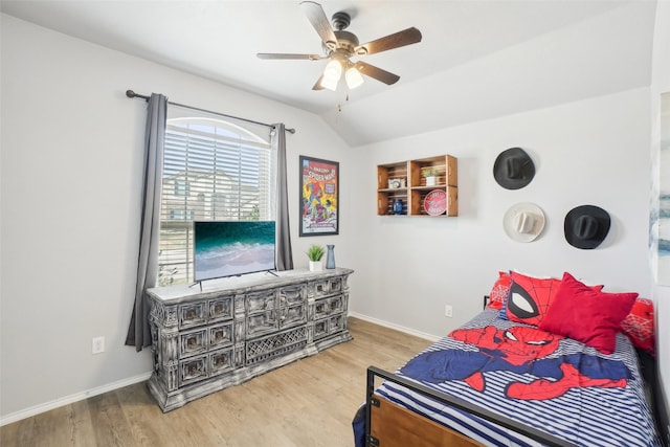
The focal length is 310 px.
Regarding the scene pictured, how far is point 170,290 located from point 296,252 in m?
1.52

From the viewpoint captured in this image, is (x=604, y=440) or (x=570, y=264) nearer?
(x=604, y=440)

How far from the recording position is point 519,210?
289 centimetres

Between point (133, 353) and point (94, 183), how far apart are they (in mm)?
1409

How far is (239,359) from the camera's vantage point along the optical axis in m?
2.59

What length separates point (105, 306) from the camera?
2.41 metres

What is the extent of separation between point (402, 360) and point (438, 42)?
2.76 meters

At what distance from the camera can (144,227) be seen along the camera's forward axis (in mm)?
2512

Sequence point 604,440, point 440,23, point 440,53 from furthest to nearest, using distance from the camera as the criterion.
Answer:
point 440,53
point 440,23
point 604,440

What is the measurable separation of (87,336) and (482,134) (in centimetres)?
393

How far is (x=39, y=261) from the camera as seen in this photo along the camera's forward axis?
2.16m

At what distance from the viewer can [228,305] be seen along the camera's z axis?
2545 mm

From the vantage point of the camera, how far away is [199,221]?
106 inches

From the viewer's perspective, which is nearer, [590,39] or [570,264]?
[590,39]

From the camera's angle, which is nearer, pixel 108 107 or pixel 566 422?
pixel 566 422

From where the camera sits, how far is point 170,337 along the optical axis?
88.0 inches

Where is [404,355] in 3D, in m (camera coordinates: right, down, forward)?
(0.70, 1.33, 3.08)

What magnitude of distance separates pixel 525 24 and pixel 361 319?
3.55 metres

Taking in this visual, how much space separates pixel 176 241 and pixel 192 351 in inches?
39.8

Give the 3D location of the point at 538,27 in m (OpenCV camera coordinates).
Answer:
(1.39, -1.34, 2.09)

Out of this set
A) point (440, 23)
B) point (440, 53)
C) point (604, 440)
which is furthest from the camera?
point (440, 53)

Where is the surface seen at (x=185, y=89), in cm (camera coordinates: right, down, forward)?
(-138, -124, 283)

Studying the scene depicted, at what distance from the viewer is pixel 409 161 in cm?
349
